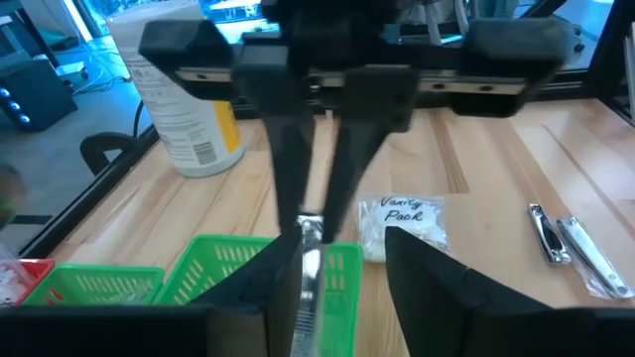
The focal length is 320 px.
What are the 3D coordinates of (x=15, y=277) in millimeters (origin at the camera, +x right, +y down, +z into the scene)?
(-265, 83, 277)

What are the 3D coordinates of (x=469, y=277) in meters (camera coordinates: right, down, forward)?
(0.033, 0.021, 0.070)

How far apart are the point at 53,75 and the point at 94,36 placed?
1307mm

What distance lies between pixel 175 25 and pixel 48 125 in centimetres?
370.3

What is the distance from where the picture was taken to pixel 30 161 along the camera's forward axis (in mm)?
2428

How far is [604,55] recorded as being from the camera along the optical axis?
45.6 centimetres

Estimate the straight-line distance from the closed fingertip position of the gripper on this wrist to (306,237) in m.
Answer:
0.03

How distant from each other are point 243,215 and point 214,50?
0.26 m

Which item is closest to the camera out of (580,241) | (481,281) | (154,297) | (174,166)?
(481,281)

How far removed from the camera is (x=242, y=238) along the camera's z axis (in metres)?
0.28

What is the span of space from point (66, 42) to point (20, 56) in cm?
93.7

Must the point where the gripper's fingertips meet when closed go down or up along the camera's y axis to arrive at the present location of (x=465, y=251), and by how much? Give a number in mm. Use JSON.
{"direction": "down", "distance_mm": 48}

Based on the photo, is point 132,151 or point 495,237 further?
point 132,151

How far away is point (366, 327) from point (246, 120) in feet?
1.43

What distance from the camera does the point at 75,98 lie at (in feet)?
11.23

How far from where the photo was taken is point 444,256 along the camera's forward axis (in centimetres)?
8.1

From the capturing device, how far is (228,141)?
1.495ft

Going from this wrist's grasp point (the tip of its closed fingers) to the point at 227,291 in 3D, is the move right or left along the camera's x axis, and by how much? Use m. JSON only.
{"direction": "left", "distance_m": 0.028}

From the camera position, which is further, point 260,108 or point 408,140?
point 408,140

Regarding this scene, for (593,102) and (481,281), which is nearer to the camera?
(481,281)

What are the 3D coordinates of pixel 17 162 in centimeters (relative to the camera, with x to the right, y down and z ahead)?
(-233.2, -15.0, 245.4)

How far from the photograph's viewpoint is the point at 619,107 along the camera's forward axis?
0.45m

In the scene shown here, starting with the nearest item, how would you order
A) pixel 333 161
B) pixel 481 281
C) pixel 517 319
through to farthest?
pixel 517 319 → pixel 481 281 → pixel 333 161

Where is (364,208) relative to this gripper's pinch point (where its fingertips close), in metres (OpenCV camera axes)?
(0.037, 0.010, 0.231)

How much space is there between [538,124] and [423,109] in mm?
165

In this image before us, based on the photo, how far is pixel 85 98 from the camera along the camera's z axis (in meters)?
3.38

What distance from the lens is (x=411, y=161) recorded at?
1.398 feet
